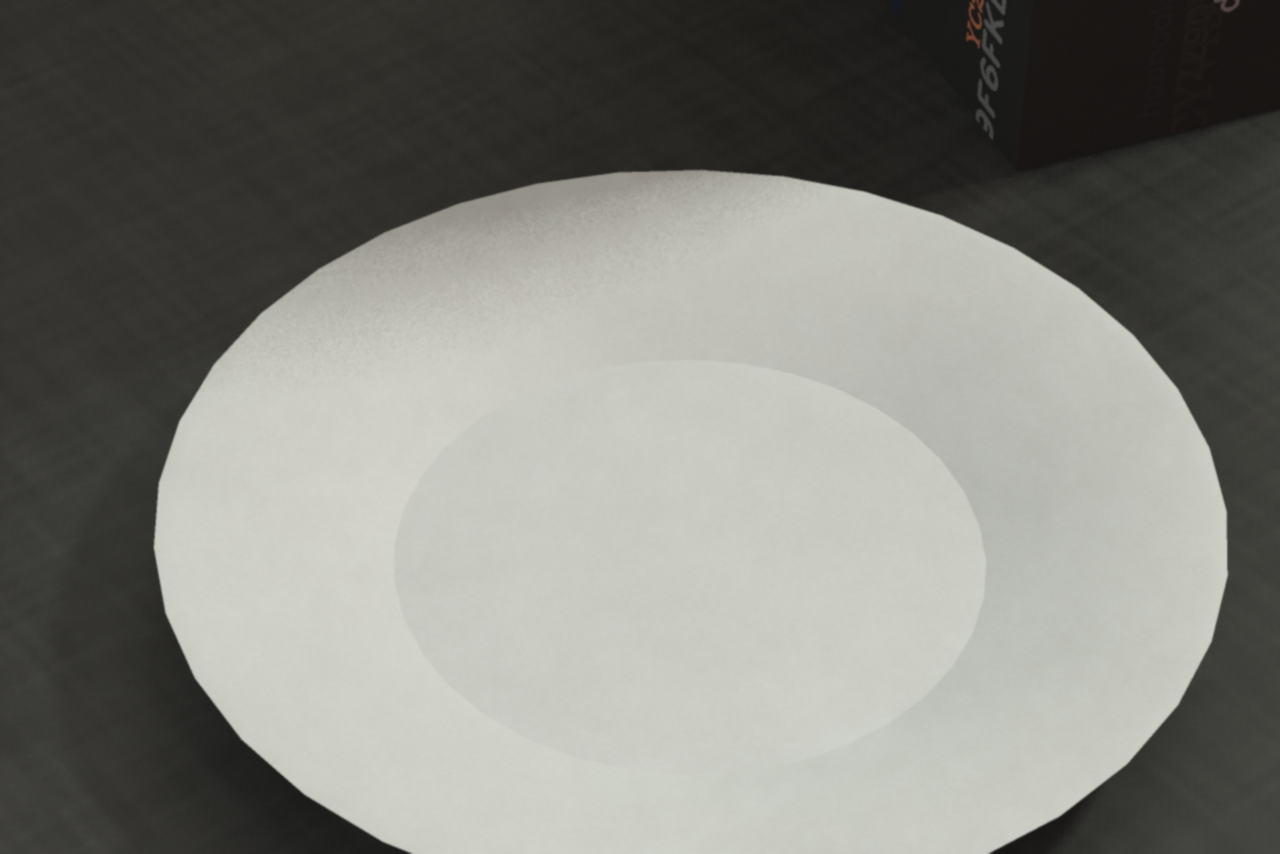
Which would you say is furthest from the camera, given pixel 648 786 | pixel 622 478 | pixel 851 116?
pixel 851 116

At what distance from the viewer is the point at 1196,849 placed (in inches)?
18.87

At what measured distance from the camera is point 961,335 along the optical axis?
0.546 metres

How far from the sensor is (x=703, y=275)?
55.9 cm

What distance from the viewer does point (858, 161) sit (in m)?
0.600

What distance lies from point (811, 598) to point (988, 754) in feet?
0.153

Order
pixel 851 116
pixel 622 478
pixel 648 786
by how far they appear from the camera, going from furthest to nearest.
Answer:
pixel 851 116
pixel 622 478
pixel 648 786

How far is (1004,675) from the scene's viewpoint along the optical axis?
493 millimetres

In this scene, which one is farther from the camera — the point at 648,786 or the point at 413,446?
the point at 413,446

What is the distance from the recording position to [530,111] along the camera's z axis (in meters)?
0.610

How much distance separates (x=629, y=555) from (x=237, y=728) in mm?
75

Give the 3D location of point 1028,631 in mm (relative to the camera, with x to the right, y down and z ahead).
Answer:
(59, 31, 500)

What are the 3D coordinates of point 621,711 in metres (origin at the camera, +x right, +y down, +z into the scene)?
(-0.003, 0.042, 0.493)

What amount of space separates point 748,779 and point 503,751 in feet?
0.118

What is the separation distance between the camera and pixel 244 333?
0.538m

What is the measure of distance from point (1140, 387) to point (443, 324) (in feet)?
0.375

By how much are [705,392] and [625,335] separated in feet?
0.058

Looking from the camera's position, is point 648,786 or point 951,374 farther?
point 951,374

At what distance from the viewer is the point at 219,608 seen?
49.4cm

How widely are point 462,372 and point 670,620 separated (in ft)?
0.207

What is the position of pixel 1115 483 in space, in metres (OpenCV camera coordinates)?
(0.074, 0.009, 0.518)

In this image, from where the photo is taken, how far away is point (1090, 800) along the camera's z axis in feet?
1.595

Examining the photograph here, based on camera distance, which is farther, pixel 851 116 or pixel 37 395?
pixel 851 116
